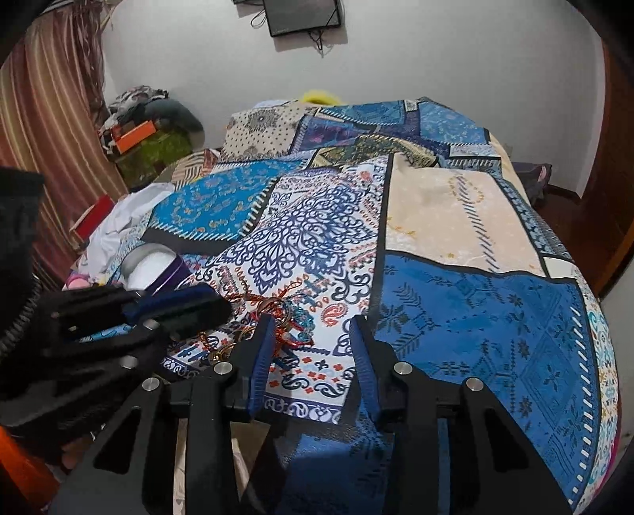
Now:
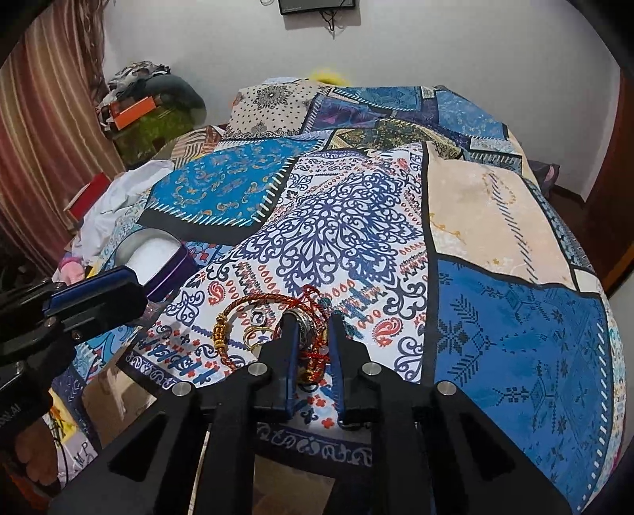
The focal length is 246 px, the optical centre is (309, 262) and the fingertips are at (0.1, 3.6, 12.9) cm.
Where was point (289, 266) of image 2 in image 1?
[258, 265]
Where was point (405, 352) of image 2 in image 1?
[348, 331]
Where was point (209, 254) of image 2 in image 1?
[201, 264]
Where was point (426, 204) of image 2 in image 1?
[385, 209]
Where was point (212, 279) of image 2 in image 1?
[199, 281]
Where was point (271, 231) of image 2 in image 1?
[246, 240]
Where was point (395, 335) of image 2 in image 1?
[340, 317]
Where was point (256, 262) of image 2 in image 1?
[233, 265]
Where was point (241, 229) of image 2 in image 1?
[229, 243]
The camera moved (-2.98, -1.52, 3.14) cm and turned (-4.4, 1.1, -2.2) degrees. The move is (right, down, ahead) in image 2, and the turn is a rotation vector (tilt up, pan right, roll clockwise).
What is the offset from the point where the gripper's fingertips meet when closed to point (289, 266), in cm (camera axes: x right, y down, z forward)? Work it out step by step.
Match in image 1: (258, 265)
Lens distortion: small
Corrected for the turn = (258, 265) rotated by (4.4, -1.1, 2.2) degrees = (253, 244)
Shift in x = 253 - 289 = -36 px
Pixels from centre = 253 - 309 = -56 px
Depth = (focal length * move right - pixels from centre * move ahead) / shift = (246 * (-2.98) - (-56) * 3.14) / (-36) = (-733.08 - (-175.84)) / (-36) = -557.24 / (-36) = 15.5 cm
Right of the camera = (x - centre x) * depth / focal length = (289 - 309) * 15.5 / 246 = -1.3 cm
Down from the camera = (y - centre y) * depth / focal length = (266 - 262) * 15.5 / 246 = 0.3 cm
Offset = (right, down, depth) - fingertips = (-1.3, 0.3, 15.5) - (0.1, 3.6, 12.9) = (-1.4, -3.3, 2.6) cm
Between the fingers? no
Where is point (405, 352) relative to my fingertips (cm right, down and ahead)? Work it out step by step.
Match in image 1: (348, 331)
Lens distortion: too large to triangulate
Estimated depth ~ 11.0 cm
Right of the camera ~ 4.8 cm
Down from the camera ~ 4.5 cm
Offset = (right, down, depth) - fingertips = (4.8, 4.5, 11.0) - (0.1, 3.6, 12.9) = (4.7, 0.9, -1.9) cm
Between the fingers? maybe
